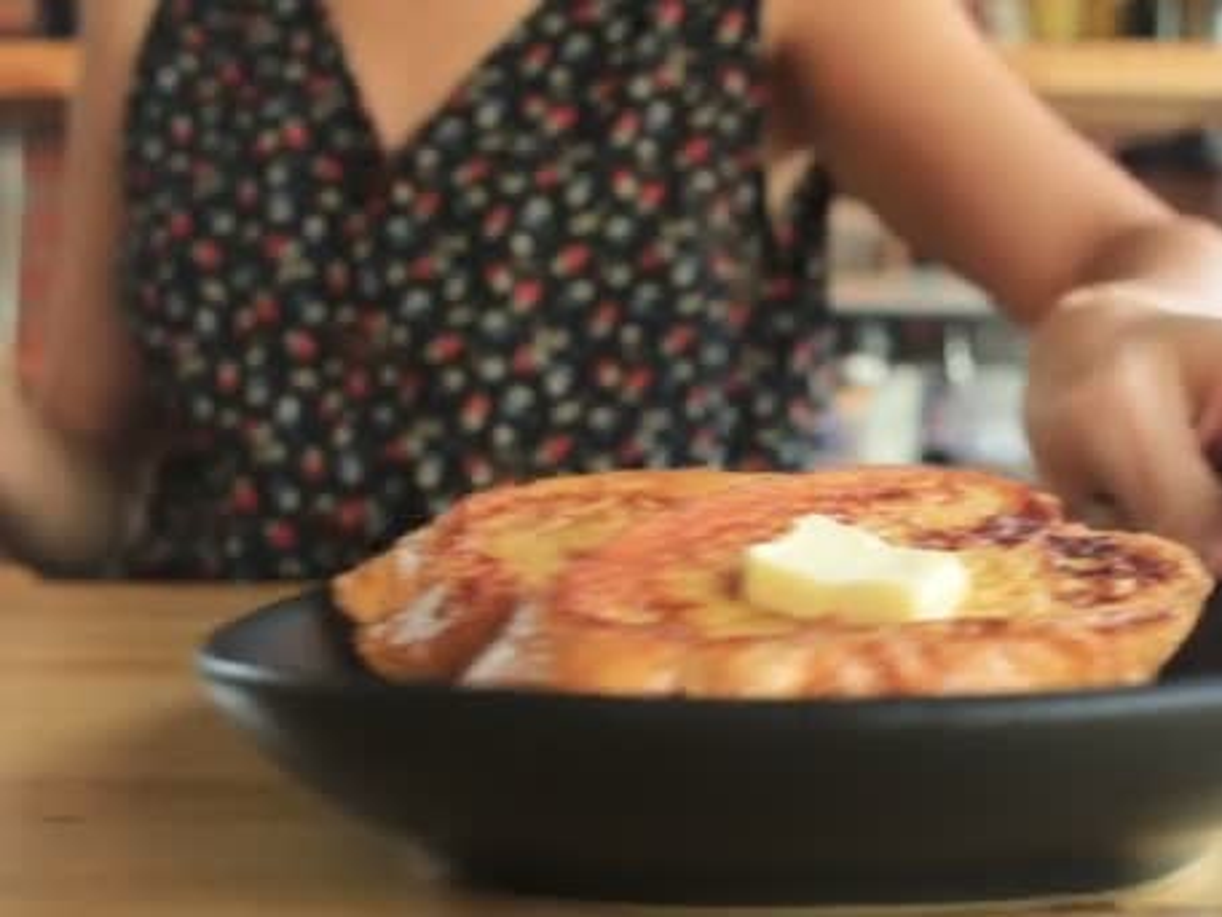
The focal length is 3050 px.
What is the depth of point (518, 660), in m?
0.562
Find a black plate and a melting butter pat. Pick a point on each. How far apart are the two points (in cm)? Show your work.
Black plate: pixel (824, 770), depth ≈ 51.6 cm
Melting butter pat: pixel (850, 577), depth ≈ 57.6 cm
Difference in the image plane ≈ 3.1 cm
Depth difference = 57.6 - 51.6 = 6.0 cm
Straight-line distance = √(difference in the image plane² + depth difference²) = √(3.1² + 6.0²) = 6.8 cm
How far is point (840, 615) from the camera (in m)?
0.570
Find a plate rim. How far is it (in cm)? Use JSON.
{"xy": [1030, 703], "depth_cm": 51.7}
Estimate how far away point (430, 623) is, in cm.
60.7
